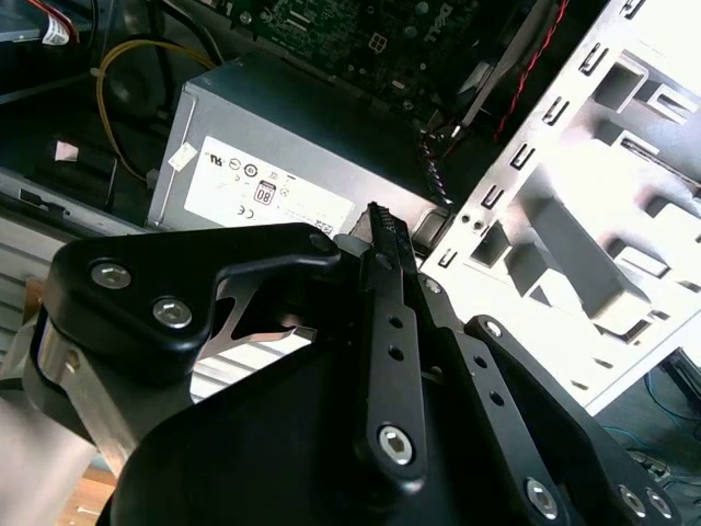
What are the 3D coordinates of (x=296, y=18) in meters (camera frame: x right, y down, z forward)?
(-0.037, -0.168, 0.301)

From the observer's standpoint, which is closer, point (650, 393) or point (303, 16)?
point (303, 16)

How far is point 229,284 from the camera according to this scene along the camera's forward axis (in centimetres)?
9.3

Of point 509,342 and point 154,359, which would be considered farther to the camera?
point 509,342

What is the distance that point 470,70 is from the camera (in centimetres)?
24.2

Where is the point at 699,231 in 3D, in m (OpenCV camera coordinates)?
(0.305, -0.024, 0.373)

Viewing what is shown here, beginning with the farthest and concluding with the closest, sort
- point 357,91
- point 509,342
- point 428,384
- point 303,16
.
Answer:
1. point 357,91
2. point 303,16
3. point 509,342
4. point 428,384

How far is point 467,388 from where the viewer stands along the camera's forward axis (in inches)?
3.38

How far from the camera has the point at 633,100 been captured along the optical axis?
32.7 centimetres

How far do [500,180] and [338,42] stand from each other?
18.0 centimetres

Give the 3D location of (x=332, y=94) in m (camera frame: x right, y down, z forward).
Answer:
(-0.012, -0.119, 0.313)

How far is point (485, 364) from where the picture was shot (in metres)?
0.095

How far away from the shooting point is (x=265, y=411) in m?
0.070

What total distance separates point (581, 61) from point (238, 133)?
0.147 metres

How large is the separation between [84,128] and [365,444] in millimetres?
329

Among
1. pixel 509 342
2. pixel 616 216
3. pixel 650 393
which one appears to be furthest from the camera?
pixel 650 393

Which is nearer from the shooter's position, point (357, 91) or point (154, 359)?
point (154, 359)

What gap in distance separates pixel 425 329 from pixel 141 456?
7.1 cm

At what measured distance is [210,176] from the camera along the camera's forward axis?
0.702 ft

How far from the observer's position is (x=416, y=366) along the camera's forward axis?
8.4 cm

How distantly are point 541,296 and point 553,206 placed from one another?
3.35 inches

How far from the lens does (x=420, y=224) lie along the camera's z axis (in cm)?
22.2

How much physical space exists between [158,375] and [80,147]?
19.1cm
